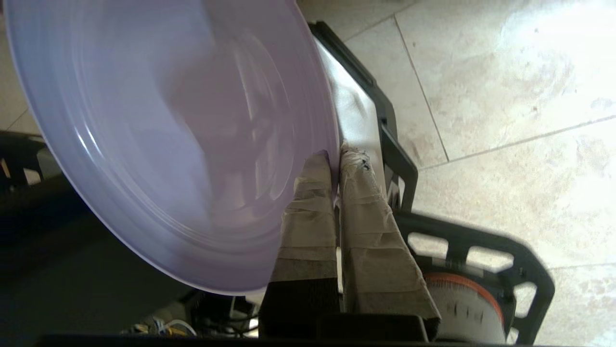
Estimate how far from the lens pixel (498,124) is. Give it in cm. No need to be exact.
61 centimetres
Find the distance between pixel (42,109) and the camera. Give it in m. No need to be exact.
0.17 metres
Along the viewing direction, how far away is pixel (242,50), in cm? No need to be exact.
16 centimetres
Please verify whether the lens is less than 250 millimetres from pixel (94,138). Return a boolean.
true
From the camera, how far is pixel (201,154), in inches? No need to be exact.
8 inches
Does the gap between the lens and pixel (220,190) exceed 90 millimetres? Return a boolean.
true
